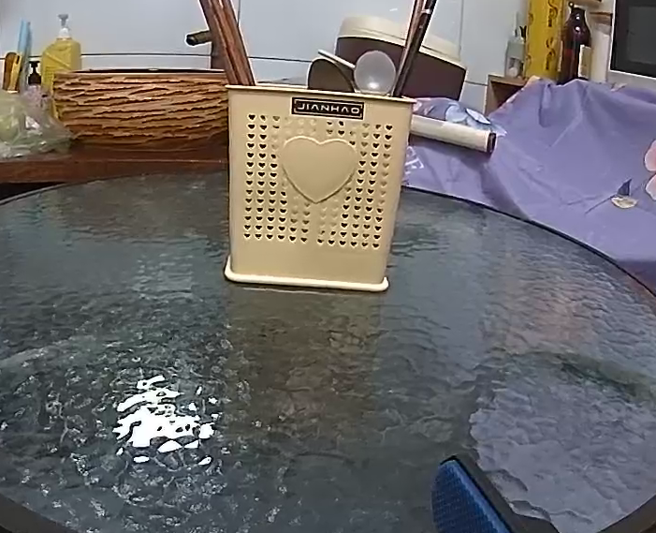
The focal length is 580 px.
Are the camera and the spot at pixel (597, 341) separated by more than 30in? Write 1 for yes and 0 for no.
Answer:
0
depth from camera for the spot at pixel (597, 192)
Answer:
0.96m.
